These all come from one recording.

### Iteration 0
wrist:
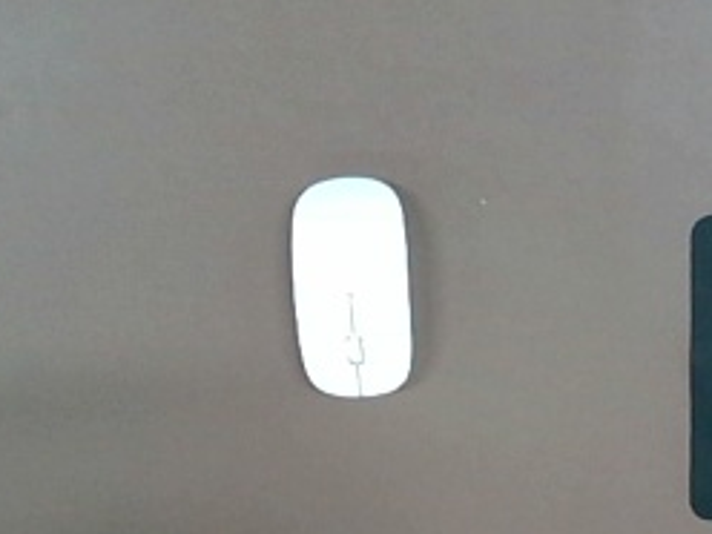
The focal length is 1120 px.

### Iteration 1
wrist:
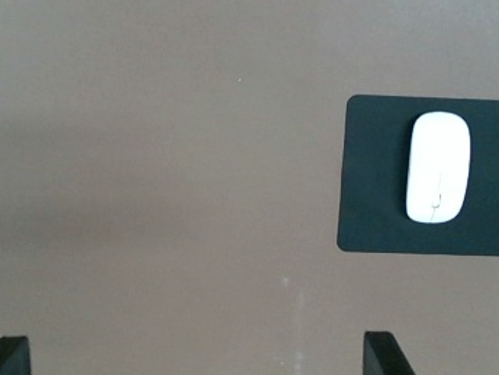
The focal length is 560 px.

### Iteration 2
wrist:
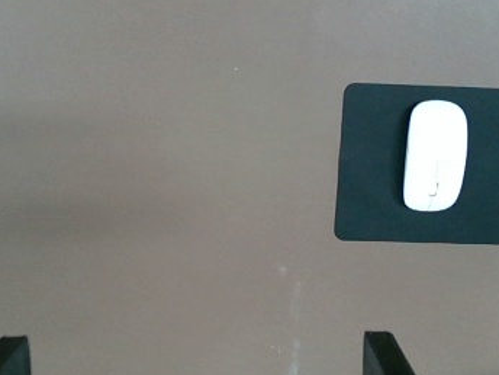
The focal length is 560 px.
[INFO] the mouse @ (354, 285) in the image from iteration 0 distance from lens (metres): 0.564
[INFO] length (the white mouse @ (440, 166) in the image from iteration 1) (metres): 0.111
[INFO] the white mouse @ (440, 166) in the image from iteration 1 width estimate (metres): 0.061
